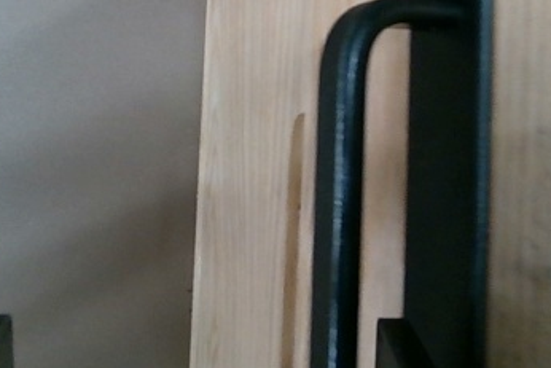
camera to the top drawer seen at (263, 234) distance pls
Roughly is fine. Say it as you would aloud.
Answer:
twenty-eight centimetres
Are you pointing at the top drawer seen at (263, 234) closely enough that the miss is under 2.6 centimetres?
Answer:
no
